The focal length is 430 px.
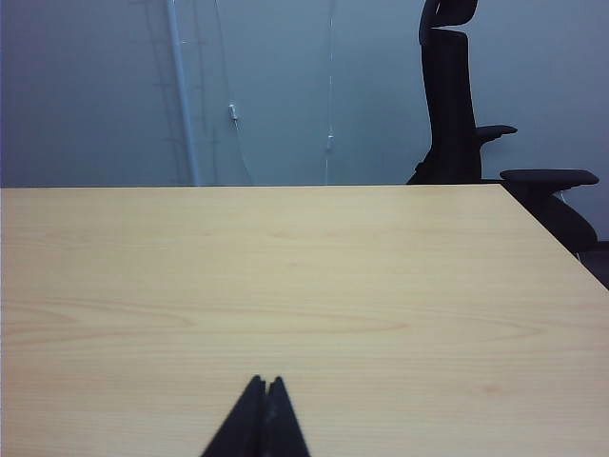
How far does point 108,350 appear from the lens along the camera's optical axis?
372 mm

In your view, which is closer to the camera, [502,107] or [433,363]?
[433,363]

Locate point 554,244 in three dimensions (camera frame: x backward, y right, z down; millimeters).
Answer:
(-539, 303, 21)

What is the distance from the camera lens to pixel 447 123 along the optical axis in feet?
4.33

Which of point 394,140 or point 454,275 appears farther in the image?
point 394,140

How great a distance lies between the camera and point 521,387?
32.7cm

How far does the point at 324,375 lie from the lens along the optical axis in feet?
1.12

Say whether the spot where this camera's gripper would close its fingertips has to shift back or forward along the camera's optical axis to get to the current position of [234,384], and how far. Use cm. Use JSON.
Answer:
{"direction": "forward", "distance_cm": 23.9}

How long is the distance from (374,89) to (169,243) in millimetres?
1531

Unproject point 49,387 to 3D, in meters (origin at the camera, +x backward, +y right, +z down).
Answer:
(-0.335, -0.201, 0.123)

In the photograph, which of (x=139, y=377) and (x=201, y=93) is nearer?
(x=139, y=377)

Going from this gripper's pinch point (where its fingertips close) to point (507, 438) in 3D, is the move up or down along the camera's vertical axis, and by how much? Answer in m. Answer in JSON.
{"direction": "down", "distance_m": 0.102}

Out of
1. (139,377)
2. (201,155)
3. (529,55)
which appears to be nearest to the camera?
(139,377)

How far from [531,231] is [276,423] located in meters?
0.57

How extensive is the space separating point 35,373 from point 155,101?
1758 mm

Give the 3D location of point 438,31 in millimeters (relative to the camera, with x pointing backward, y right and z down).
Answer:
(-1270, 374, -570)

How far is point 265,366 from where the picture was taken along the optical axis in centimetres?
35.2

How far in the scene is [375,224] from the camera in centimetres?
60.3

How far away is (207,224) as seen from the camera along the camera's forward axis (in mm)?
613

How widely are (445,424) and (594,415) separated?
10.5 centimetres

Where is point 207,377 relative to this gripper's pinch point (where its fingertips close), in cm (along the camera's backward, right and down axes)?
(-24.6, -7.1, 8.1)

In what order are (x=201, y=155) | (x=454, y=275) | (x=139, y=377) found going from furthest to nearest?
(x=201, y=155) > (x=454, y=275) > (x=139, y=377)

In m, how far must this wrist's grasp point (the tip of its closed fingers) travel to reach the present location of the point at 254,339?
0.30

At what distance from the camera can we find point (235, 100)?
6.303 feet

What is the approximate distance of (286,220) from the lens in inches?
24.49

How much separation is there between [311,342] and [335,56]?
1.67 m

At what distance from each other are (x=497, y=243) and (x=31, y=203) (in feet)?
2.31
